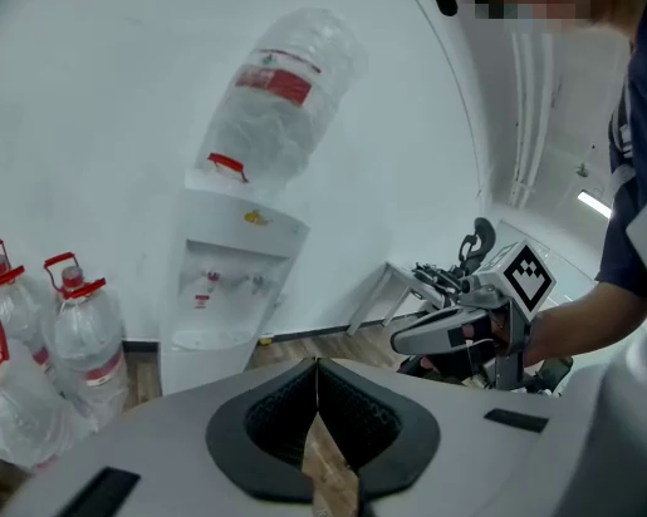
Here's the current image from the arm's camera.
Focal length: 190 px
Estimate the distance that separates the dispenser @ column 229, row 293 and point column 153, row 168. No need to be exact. 17 in
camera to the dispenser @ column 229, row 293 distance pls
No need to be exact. 18 in
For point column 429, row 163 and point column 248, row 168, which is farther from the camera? point column 429, row 163
